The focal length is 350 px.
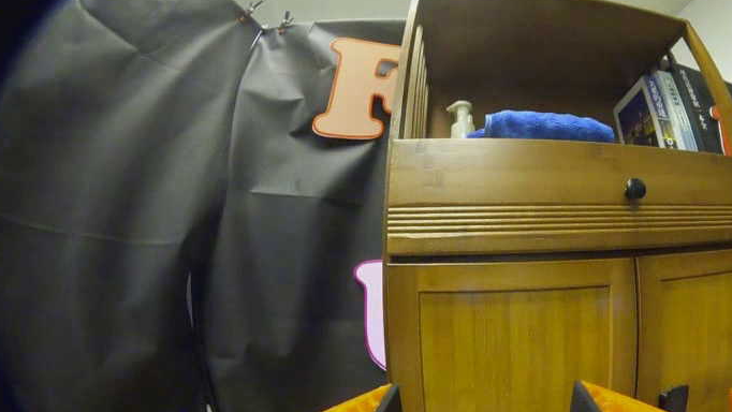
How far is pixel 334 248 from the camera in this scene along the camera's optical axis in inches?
29.14

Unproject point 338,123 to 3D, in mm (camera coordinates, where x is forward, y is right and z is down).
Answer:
(828, -76, -226)

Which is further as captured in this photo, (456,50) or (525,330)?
(456,50)

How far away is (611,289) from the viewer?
0.941ft

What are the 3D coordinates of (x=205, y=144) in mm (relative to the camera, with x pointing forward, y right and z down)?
(657, -347, -146)

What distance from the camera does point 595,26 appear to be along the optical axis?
1.674 feet

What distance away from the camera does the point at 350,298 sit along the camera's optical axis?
2.347 ft

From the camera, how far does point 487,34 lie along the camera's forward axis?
61.3 centimetres

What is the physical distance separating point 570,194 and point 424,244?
17.5 cm

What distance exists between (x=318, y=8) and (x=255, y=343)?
162.2 centimetres

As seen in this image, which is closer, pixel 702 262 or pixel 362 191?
pixel 702 262

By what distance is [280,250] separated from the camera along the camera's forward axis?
2.312 feet

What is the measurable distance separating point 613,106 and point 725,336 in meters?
0.681

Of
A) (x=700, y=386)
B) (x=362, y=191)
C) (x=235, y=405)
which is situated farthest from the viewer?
(x=362, y=191)

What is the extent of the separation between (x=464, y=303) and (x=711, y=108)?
66.1 cm

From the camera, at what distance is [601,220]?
311 mm

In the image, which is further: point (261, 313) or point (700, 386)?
point (261, 313)

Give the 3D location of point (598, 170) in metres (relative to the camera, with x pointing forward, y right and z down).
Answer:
(0.330, 0.265, -0.054)

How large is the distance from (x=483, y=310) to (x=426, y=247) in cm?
9.5

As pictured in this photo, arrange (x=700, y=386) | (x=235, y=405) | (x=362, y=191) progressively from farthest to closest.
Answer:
(x=362, y=191) > (x=235, y=405) > (x=700, y=386)

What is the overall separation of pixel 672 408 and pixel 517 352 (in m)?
0.225

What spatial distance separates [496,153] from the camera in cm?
36.5

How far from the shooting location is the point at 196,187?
2.039 feet
